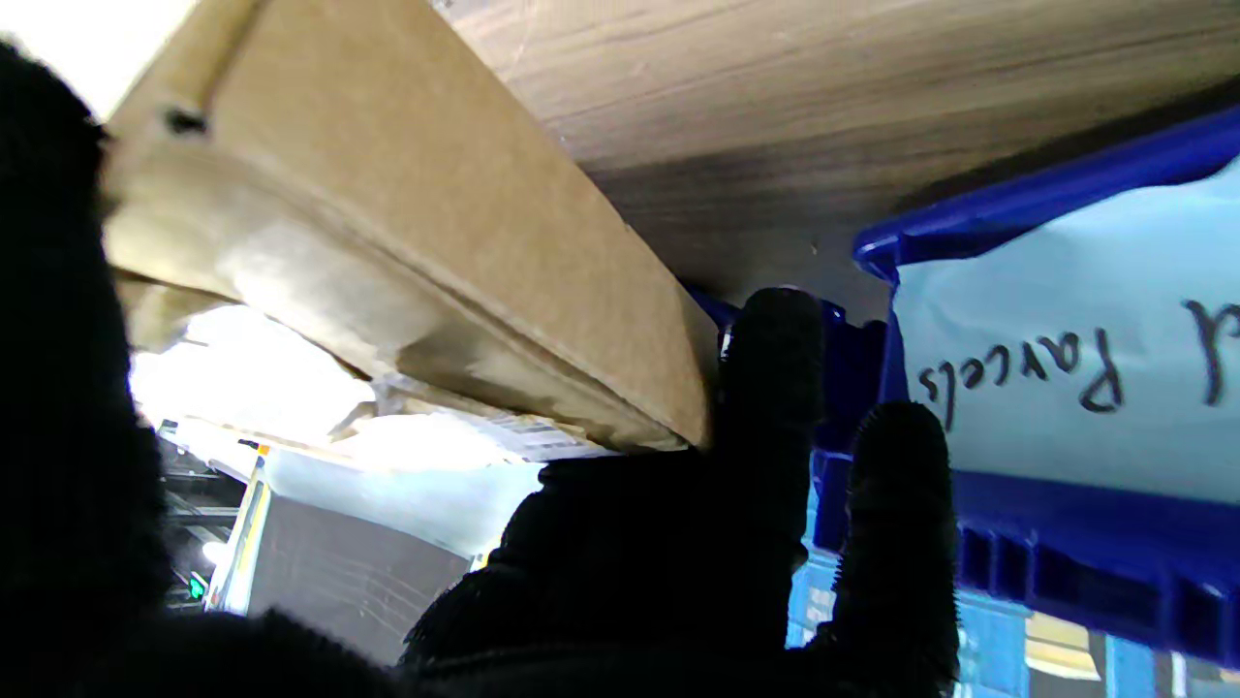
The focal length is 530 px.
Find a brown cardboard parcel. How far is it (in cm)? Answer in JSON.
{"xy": [342, 187], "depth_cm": 5.1}
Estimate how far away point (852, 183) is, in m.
0.211
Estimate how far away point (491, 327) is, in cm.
6.8
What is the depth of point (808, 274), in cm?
30.5
